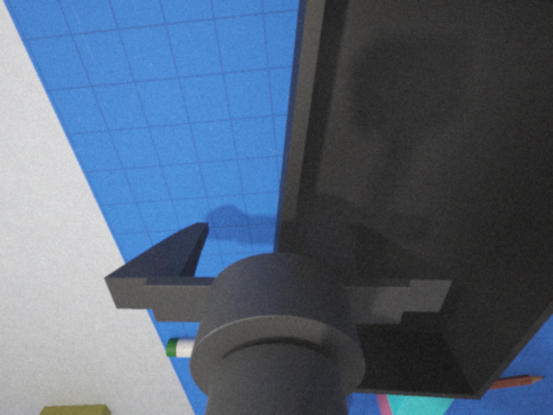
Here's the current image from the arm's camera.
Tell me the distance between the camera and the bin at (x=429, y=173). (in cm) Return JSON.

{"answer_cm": 19.3}

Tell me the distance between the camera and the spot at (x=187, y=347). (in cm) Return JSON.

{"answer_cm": 27.4}

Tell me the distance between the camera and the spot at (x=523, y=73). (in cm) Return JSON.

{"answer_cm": 16.2}

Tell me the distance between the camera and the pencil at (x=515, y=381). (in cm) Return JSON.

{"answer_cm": 30.9}

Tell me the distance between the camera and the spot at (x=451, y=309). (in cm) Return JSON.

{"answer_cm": 25.9}

